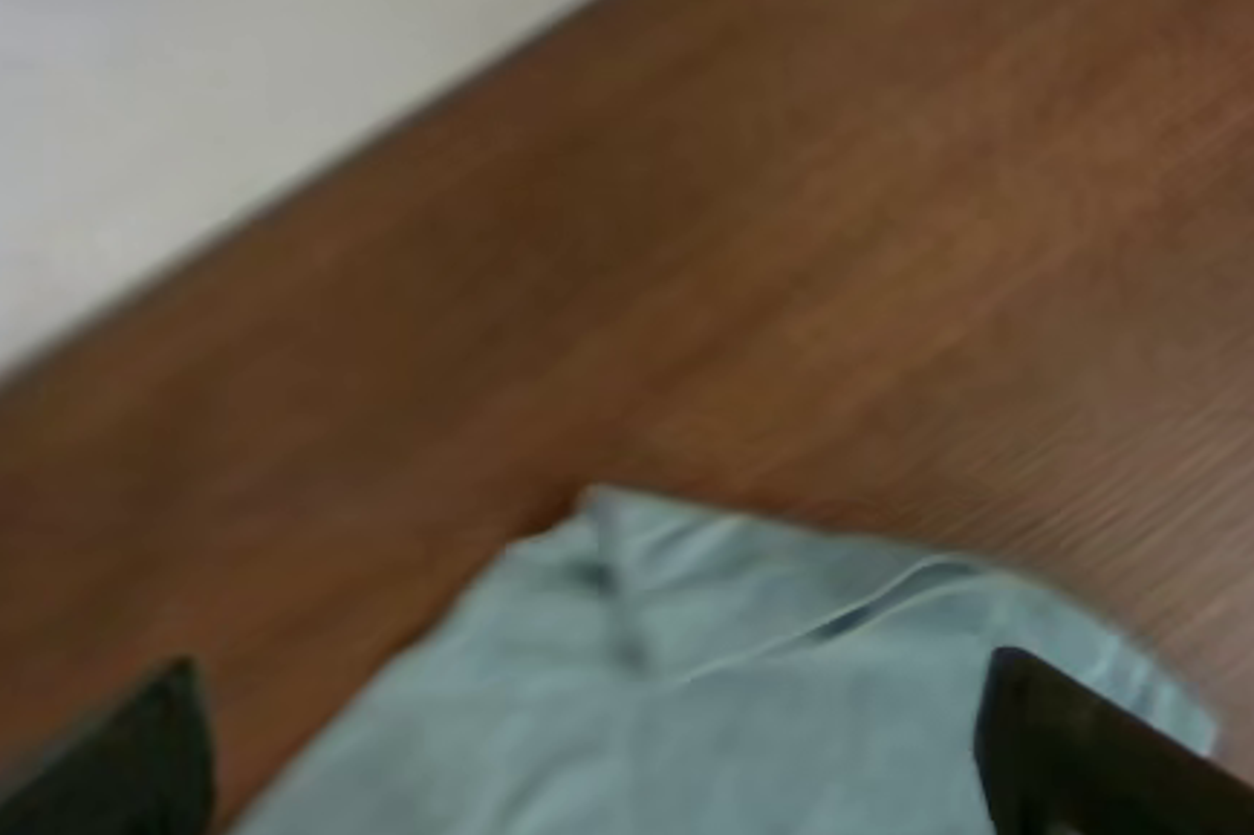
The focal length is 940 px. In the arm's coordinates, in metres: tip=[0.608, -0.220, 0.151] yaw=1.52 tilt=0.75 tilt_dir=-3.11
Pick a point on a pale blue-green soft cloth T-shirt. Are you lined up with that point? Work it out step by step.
Pale blue-green soft cloth T-shirt: at (671, 717)
Going straight down, the gripper lands at: (637, 672)
Error right in the picture ≈ 0.009 m
Error up in the picture ≈ -0.011 m
Picture right, in the arm's axes = (cos(yaw), sin(yaw)) = (cos(1.52), sin(1.52)) = (0.051, 0.999)
Picture up, in the arm's axes = (-sin(yaw), cos(yaw)) = (-0.999, 0.051)
Move = error right × picture right + error up × picture up = 0.009 × (0.051, 0.999) + (-0.011) × (-0.999, 0.051) = (0.011, 0.008) m
Target = tip + move = (0.608, -0.220) + (0.011, 0.008) = (0.619, -0.212) m
Distance to move = √(0.011² + 0.008²) = 0.014 m
Lined up (within 0.02 m)? 0.014 < 0.02, so yes
